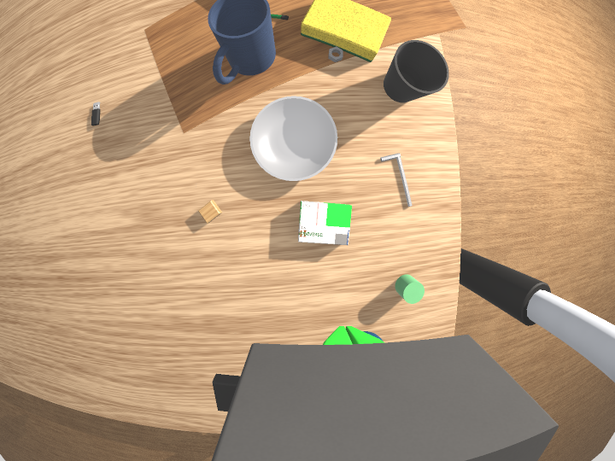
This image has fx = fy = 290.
How far does the camera sit from the cup at <416, 71>? (in m)
Answer:
roughly 0.344 m
What is the distance between the camera and the hex key at <401, 172>? (in m)
Answer:
roughly 0.383 m
I'd like the distance from the camera to the cylinder at <409, 288>. (in m)
Answer:
roughly 0.376 m
Give me the range from the camera to the nut at <336, 50>. (in m)
Answer:
roughly 0.352 m
